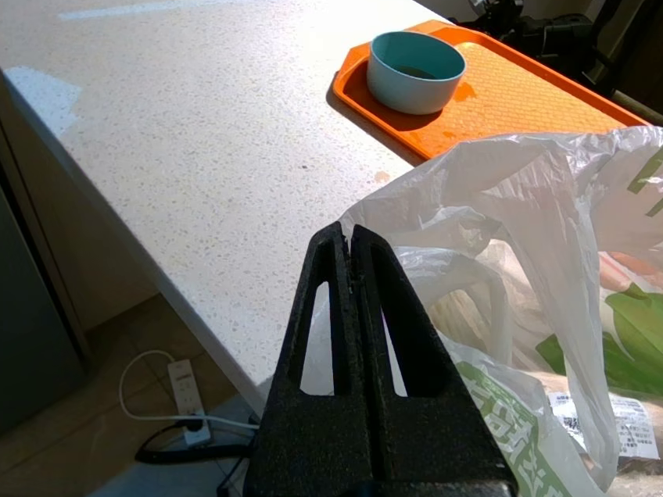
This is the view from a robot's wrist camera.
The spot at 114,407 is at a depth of 100.7 cm.
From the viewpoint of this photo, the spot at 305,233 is 36.3 cm away.
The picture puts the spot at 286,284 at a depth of 33.2 cm.
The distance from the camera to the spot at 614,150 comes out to 28.0 cm.
